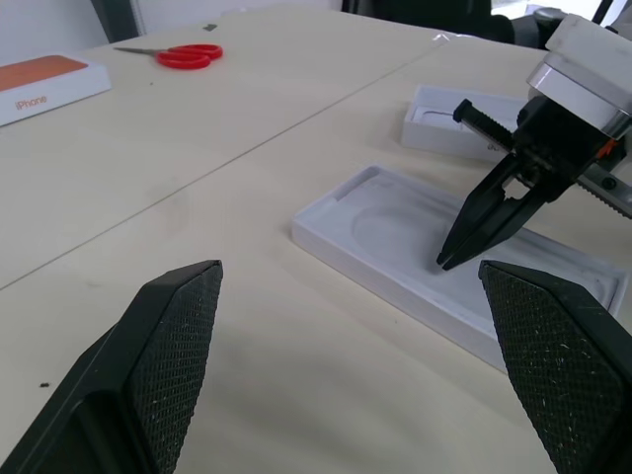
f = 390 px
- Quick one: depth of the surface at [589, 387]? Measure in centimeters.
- About 6.2 cm
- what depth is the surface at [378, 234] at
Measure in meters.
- About 0.256 m
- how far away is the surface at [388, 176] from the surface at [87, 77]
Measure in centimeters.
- About 36.1 cm
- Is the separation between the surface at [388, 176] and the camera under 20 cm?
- No
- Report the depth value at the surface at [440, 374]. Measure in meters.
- About 0.184 m
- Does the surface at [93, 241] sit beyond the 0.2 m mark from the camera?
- Yes
